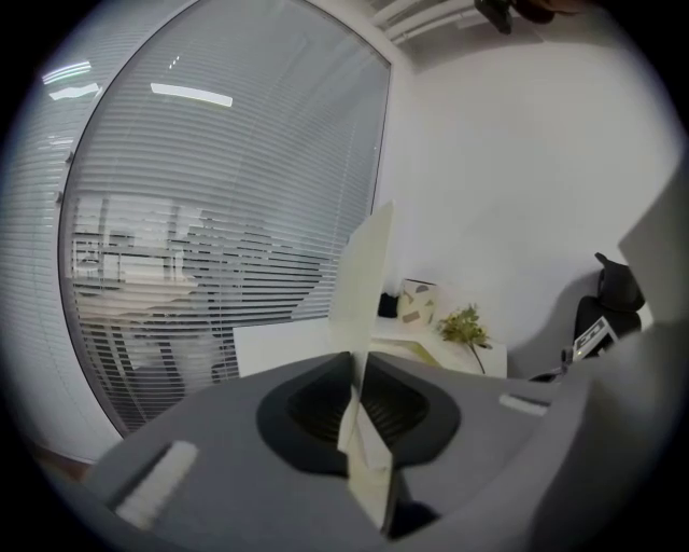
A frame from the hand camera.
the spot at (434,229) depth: 29.9 in
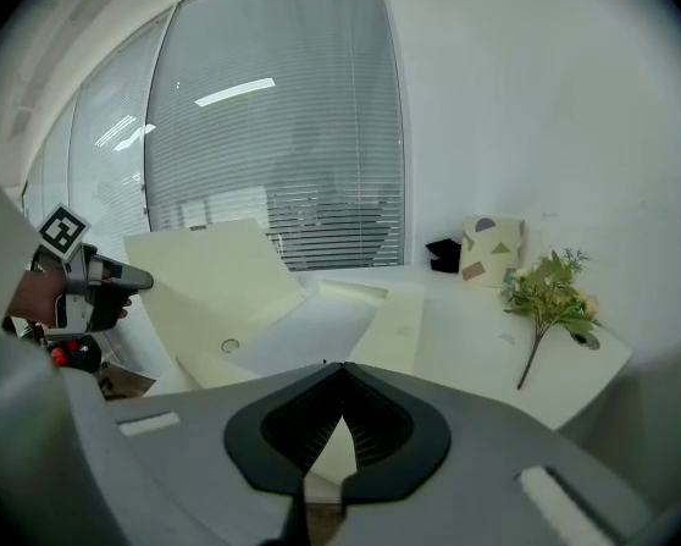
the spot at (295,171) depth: 23.1 in
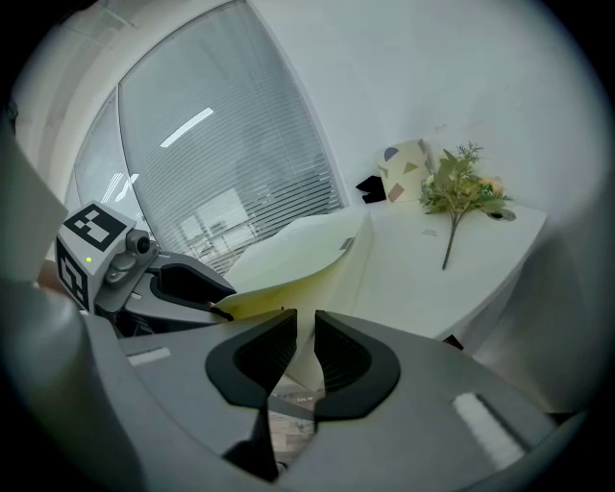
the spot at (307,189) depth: 25.6 in
